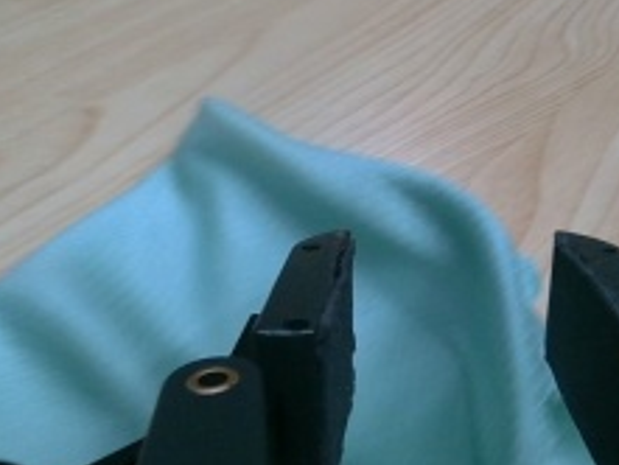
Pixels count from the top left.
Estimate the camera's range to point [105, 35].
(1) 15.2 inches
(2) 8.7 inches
(2) 8.7 inches
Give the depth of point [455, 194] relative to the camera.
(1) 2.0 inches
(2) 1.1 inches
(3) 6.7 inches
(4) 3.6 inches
(3) 6.7 inches
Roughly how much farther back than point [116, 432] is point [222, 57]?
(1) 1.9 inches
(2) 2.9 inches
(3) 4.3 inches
(2) 2.9 inches
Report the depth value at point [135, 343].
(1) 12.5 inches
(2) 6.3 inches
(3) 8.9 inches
(2) 6.3 inches
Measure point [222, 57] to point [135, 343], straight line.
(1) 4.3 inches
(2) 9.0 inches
(1) 4.3 inches
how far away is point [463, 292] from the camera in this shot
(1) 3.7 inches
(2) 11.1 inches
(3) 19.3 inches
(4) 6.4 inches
(4) 6.4 inches
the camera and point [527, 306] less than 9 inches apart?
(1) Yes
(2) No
(1) Yes
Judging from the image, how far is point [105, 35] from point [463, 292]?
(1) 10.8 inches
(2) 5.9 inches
(2) 5.9 inches
